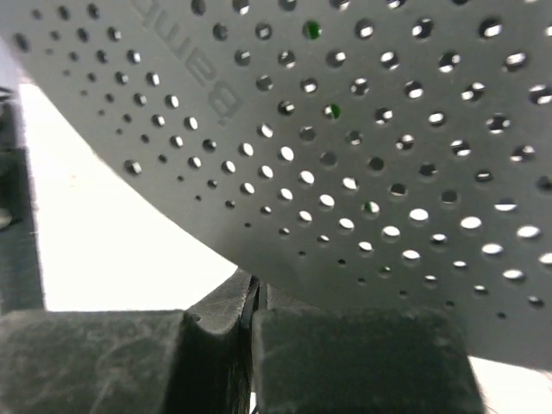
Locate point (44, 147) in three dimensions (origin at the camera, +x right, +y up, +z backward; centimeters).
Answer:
(-32.5, 8.7, -46.3)

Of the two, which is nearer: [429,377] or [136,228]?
[429,377]

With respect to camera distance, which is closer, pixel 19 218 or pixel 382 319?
pixel 382 319

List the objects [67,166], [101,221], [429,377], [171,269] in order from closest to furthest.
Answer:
[429,377] → [171,269] → [101,221] → [67,166]

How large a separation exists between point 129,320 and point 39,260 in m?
0.471

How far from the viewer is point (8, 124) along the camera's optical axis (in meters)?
0.488

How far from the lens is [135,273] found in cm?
38.2

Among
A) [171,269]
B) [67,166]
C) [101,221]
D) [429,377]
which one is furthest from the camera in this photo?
[67,166]

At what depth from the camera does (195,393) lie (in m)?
0.044

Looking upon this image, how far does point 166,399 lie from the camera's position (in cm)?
3.3

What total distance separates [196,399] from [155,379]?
0.053ft

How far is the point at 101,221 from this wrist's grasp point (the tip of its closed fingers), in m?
0.337

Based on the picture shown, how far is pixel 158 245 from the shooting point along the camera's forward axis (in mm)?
388

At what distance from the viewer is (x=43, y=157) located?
45.8 cm

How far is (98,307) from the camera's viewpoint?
1.243 ft

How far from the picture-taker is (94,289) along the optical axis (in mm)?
386

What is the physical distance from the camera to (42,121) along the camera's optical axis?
47.8cm

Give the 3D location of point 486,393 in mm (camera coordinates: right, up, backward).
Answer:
(181, -160, -290)

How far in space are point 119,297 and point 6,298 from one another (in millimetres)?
151

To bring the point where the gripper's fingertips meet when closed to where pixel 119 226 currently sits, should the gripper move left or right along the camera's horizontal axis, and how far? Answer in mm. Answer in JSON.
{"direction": "left", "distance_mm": 186}

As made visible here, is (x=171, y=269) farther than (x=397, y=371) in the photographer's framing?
Yes

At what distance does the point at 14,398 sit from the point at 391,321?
0.116ft

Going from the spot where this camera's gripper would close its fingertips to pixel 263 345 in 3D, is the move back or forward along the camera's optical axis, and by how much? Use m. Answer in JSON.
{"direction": "back", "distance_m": 0.117}

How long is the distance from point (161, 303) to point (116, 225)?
11.3cm

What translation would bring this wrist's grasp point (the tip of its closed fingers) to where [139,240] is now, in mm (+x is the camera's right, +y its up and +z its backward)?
(-157, -16, -245)

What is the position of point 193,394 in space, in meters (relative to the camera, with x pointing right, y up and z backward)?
(-0.011, -0.024, -0.043)

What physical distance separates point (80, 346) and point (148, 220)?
392mm
